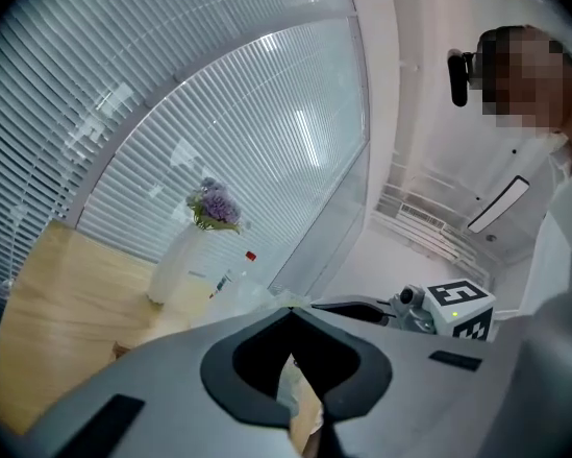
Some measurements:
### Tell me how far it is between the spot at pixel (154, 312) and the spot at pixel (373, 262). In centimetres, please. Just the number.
332.5

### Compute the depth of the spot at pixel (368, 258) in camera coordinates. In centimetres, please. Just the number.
291.3

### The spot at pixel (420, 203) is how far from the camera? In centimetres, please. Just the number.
256.4

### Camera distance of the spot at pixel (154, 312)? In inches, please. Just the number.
10.3

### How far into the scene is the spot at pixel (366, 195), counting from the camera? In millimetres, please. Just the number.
2065

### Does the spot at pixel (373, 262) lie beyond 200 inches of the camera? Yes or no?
no

